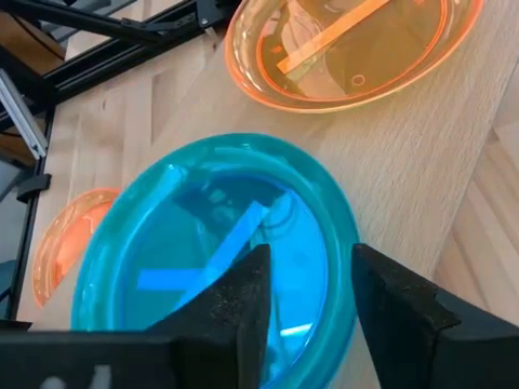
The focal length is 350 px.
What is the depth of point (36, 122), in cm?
56.9
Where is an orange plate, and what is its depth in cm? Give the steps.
Pixel: (71, 228)
Edge pixels: (33, 293), (96, 189)
Size in pixels = sqrt((96 - 33)^2 + (293 - 189)^2) = 122 px
Physical size ≈ 14.4 cm
Distance from the camera = focal length * physical size / size in pixels = 350 * 14.4 / 122 = 41.3 cm
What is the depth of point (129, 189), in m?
0.214
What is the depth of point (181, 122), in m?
0.247
